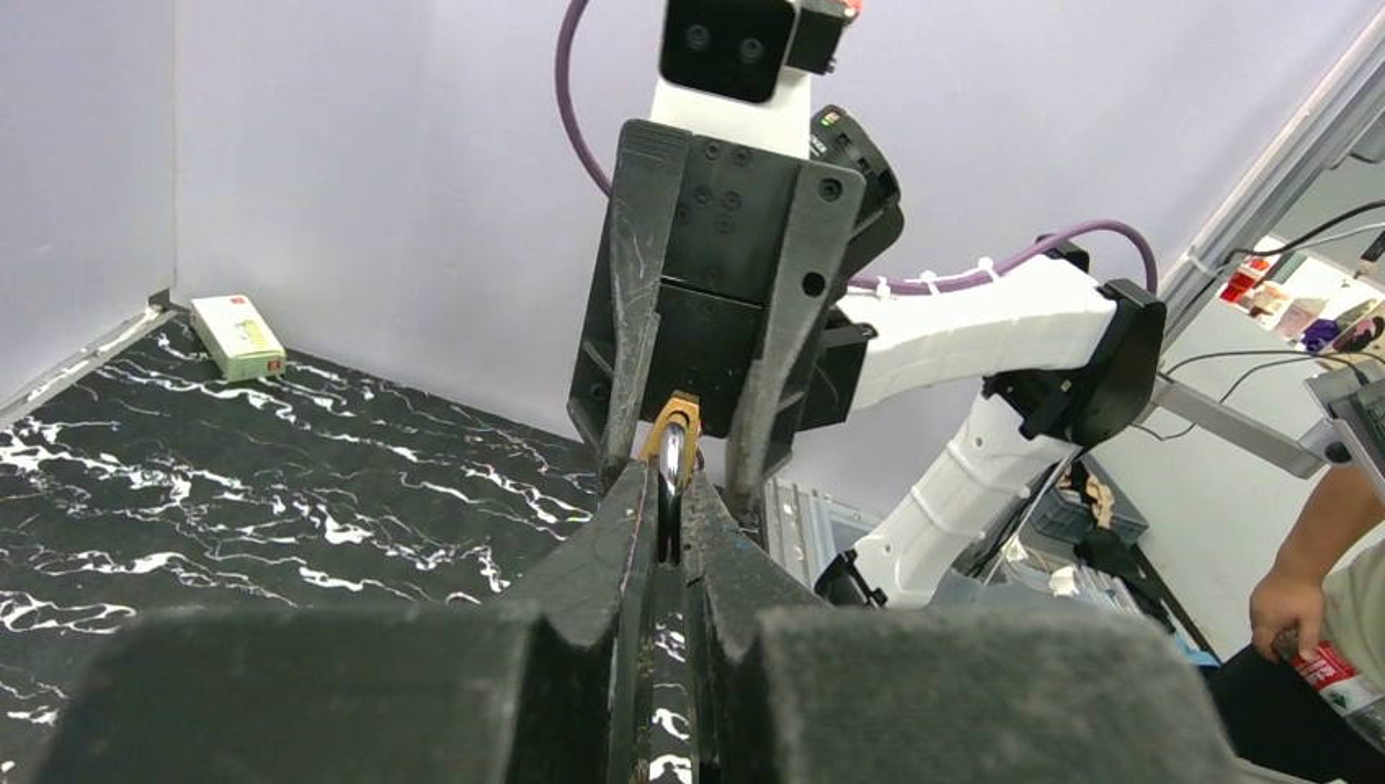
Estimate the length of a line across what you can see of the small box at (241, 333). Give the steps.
Actual span ≈ 6.3 cm
Edges: (211, 352), (264, 320)
Span in the image = √((264 - 211)² + (352 - 320)²) = 62 px
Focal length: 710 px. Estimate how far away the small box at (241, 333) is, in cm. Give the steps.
Distance from the camera = focal length · actual span / span in the image = 710 · 6.3 / 62 = 72.1 cm
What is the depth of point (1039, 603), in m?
0.928
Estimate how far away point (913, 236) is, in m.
0.747
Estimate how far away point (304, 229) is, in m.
0.771
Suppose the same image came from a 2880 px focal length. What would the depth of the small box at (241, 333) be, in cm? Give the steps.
Distance from the camera = focal length · actual span / span in the image = 2880 · 6.3 / 62 = 292.6 cm
